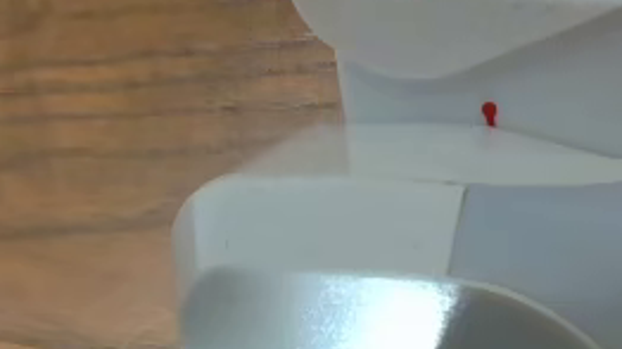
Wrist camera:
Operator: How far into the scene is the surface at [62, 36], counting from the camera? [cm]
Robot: 15.9 centimetres from the camera.
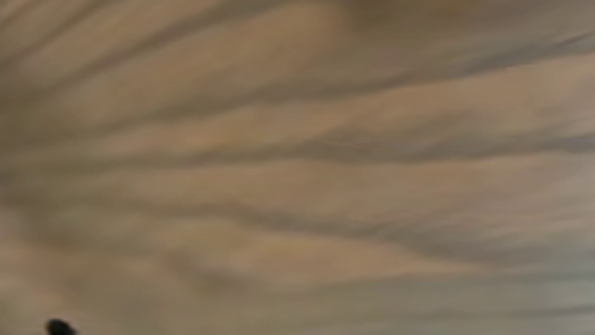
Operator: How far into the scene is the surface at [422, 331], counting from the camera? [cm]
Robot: 14.7 centimetres from the camera.
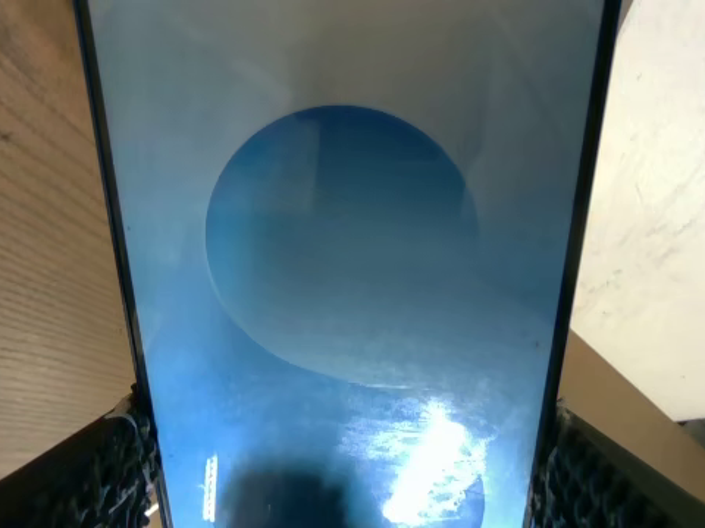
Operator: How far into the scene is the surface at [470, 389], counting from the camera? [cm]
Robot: 8.7 centimetres from the camera.
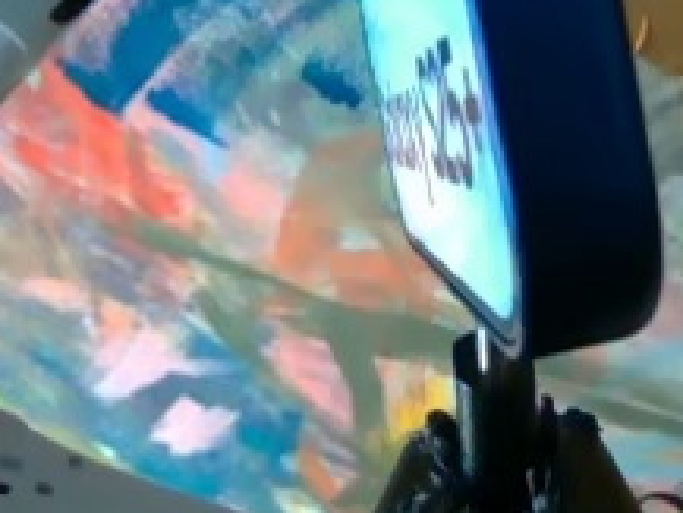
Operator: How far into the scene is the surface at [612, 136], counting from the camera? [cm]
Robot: 5.8 centimetres from the camera.
